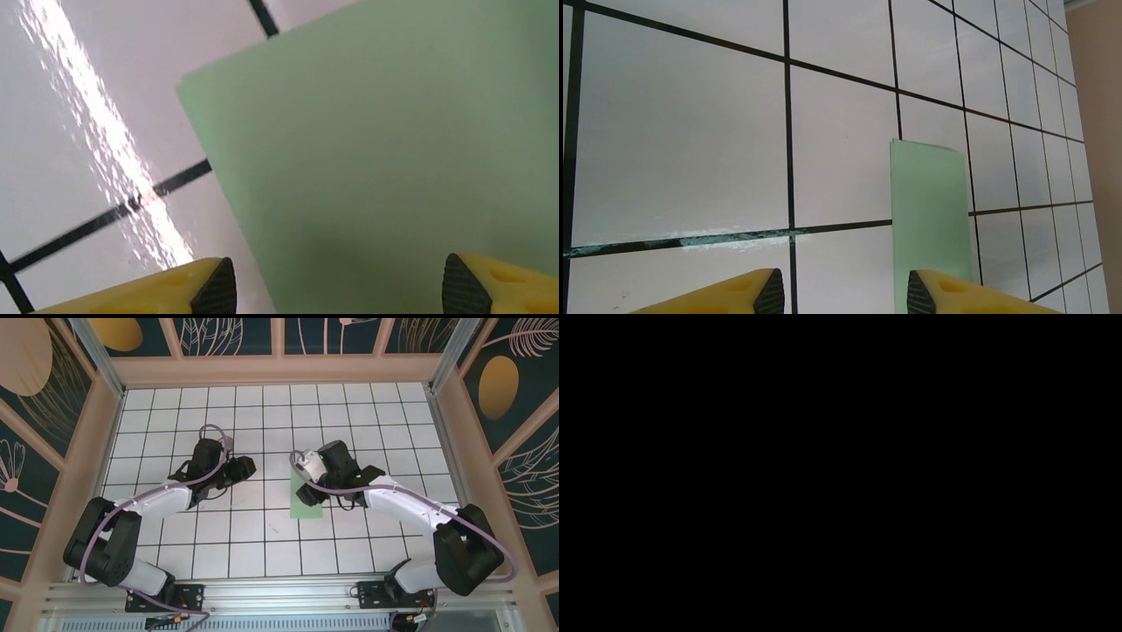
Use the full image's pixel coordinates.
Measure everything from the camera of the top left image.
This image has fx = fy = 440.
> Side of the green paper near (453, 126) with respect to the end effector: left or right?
The green paper near (453, 126)? right.
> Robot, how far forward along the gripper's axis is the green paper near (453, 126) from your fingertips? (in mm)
Approximately 42 millimetres.
